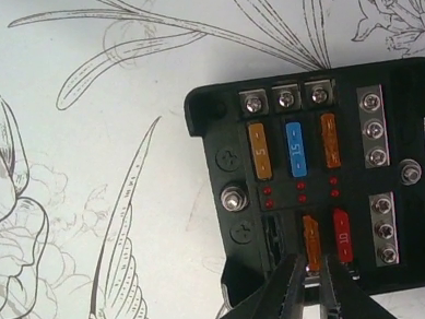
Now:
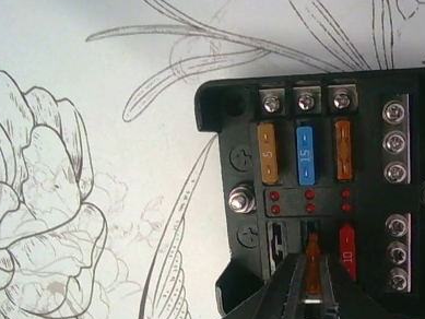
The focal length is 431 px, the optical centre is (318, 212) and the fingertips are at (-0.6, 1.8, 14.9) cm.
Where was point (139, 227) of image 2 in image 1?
[83, 218]
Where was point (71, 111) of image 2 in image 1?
out of view
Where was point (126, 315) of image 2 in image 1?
[76, 309]
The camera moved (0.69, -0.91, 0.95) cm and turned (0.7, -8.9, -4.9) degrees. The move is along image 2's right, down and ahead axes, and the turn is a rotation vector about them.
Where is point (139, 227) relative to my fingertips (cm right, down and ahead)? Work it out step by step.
In image 1: (83, 218)
Lens distortion: small
Corrected for the turn = (83, 218) rotated by (-0.7, 8.9, 4.9) degrees = (164, 207)
Shift in x = 164 − 139 = 25 px
Pixels from centre = 164 − 318 = -154 px
Depth = (focal length × move right − pixels from centre × move ahead) ÷ shift = (431 × 0.69 − (-154) × 0.95) ÷ 25 = (297.39 − (-146.3)) ÷ 25 = 443.69 ÷ 25 = 17.7 cm
Right of the camera = (x − centre x) × depth ÷ focal length = (139 − 318) × 17.7 ÷ 431 = -7.4 cm
Down from the camera = (y − centre y) × depth ÷ focal length = (227 − 212) × 17.7 ÷ 431 = 0.6 cm
From the fingertips = (right, down, depth) − fingertips = (-7.4, 0.6, 17.7) − (-0.6, 1.8, 14.9) = (-6.8, -1.2, 2.8) cm
Would closing now pinch that exact spot? no
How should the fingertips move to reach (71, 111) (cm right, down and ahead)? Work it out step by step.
In image 1: out of view, so can't triangulate
Estimated depth ≈ 17.7 cm
Right of the camera ≈ -10.3 cm
Down from the camera ≈ -4.2 cm
From the fingertips = (right, down, depth) − fingertips = (-10.3, -4.2, 17.7) − (-0.6, 1.8, 14.9) = (-9.7, -6.0, 2.8) cm
Would closing now pinch that exact spot? no
